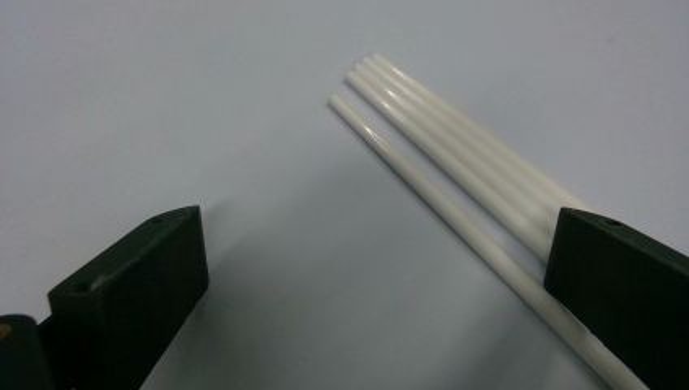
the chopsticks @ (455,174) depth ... 11.2 cm
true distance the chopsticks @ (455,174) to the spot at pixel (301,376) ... 7.4 cm
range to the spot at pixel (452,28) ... 14.4 cm
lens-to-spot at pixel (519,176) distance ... 11.1 cm
